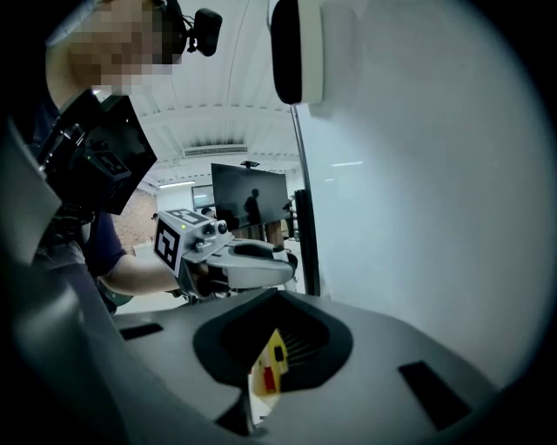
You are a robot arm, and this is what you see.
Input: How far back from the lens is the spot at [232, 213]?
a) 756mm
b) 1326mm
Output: b)
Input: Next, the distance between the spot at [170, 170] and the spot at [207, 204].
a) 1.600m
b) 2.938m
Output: a)
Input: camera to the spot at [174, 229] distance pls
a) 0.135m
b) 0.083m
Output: a)
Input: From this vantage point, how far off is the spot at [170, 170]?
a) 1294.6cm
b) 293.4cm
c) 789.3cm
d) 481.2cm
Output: b)
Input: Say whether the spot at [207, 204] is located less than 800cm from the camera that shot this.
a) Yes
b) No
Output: a)
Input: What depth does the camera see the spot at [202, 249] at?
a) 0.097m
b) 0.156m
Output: b)
